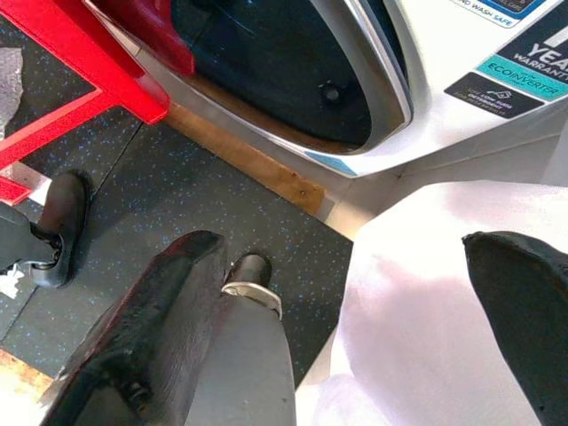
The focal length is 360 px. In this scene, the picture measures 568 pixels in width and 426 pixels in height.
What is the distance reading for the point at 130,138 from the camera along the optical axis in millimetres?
648

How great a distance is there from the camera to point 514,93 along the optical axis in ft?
0.732

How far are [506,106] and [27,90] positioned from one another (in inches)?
29.76

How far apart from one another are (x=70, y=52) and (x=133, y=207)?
0.285m

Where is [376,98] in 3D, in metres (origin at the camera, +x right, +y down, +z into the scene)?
(0.066, -0.079, 0.256)

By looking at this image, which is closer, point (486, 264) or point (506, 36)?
point (486, 264)

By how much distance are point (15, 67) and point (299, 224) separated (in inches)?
23.16

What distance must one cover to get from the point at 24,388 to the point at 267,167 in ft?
2.035

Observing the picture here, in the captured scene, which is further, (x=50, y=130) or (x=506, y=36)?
(x=50, y=130)

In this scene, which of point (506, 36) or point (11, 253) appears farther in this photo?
point (11, 253)

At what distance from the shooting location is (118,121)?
64.7 cm

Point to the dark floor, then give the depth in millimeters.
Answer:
(152, 186), 652 millimeters

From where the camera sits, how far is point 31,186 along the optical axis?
2.126 feet

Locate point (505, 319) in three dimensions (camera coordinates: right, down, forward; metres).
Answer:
(0.053, 0.027, 0.085)

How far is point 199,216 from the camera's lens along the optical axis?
0.657 meters

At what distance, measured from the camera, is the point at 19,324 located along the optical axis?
0.654 meters

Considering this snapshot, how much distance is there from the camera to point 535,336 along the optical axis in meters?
0.075

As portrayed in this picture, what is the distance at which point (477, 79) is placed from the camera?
22.5 centimetres
